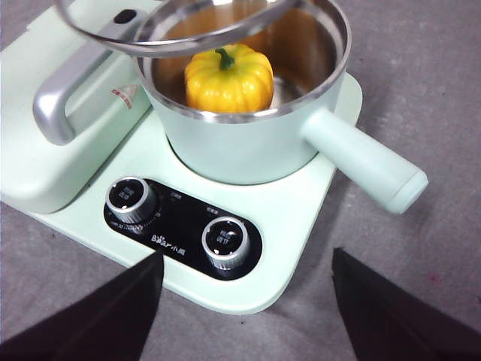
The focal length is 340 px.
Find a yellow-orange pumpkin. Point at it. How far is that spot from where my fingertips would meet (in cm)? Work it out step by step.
Where the fingertips would meet: at (249, 260), depth ≈ 12.3 cm
Yellow-orange pumpkin: at (229, 79), depth ≈ 28.1 cm
Forward = object depth - fingertip depth = 28.1 - 12.3 = 15.8 cm
Right of the fingertips ≈ -1.5 cm
Down from the fingertips ≈ -11.3 cm
Total distance = √(forward² + right² + down²) = √(15.8² + (-1.5)² + (-11.3)²) = 19.5 cm
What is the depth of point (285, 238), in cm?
25.5
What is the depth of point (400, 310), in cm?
7.9
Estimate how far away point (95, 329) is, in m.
0.078
